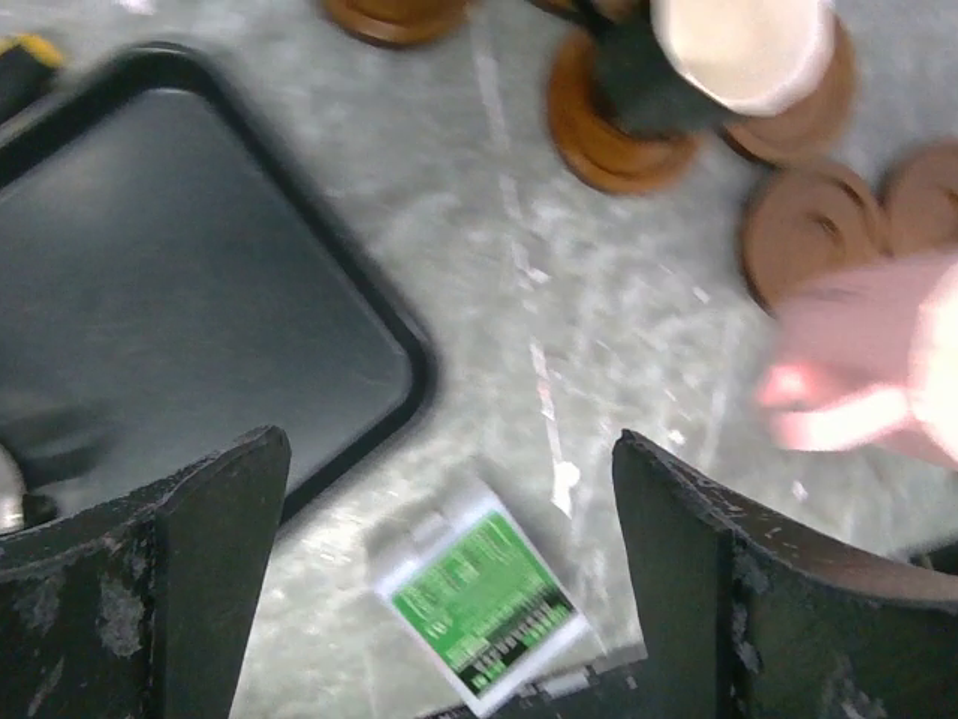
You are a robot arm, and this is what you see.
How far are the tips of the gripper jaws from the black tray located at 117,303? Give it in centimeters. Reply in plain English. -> 26.9 cm from the fingertips.
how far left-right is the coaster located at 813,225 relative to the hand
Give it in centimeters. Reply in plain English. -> 23.0 cm right or so.
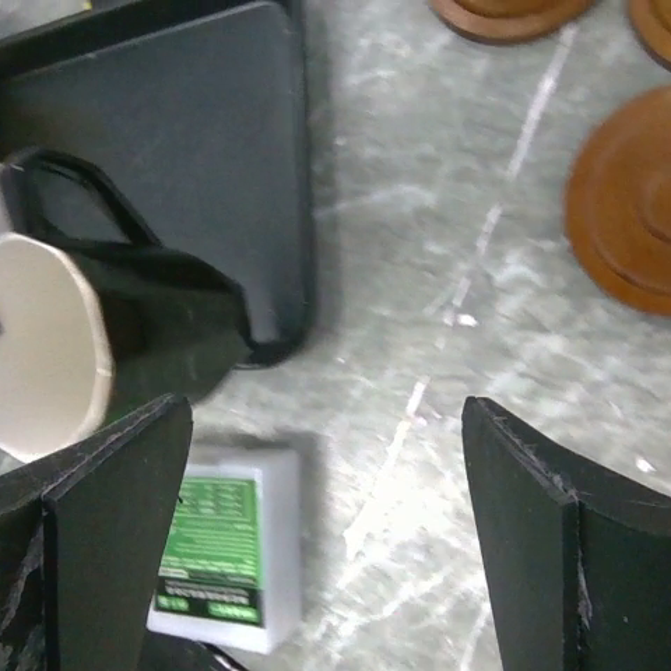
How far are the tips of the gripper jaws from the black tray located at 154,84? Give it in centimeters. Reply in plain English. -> 33.8 cm from the fingertips.
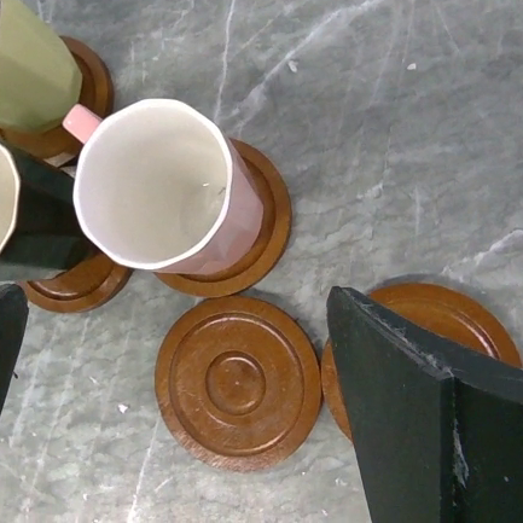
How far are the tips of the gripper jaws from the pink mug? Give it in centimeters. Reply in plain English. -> 18.9 cm from the fingertips.
